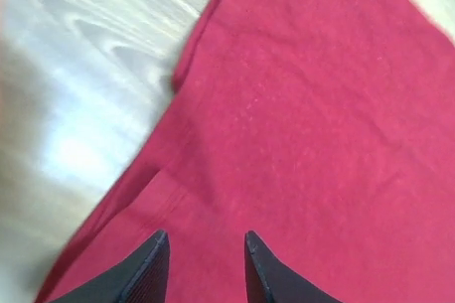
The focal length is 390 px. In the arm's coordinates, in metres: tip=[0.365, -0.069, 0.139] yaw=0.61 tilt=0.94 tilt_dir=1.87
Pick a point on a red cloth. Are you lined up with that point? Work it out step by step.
Red cloth: pixel (328, 126)
Going straight down, the gripper lands at: (141, 220)
Error right in the picture ≈ 0.154 m
Error up in the picture ≈ 0.074 m
Picture right, in the arm's axes = (cos(yaw), sin(yaw)) = (cos(0.61), sin(0.61)) = (0.820, 0.573)
Picture up, in the arm's axes = (-sin(yaw), cos(yaw)) = (-0.573, 0.820)
Move = error right × picture right + error up × picture up = 0.154 × (0.820, 0.573) + 0.074 × (-0.573, 0.820) = (0.084, 0.149) m
Target = tip + move = (0.365, -0.069) + (0.084, 0.149) = (0.449, 0.080) m
Distance to move = √(0.084² + 0.149²) = 0.171 m
Lined up (within 0.02 m)? 0.171 ≥ 0.02, so no
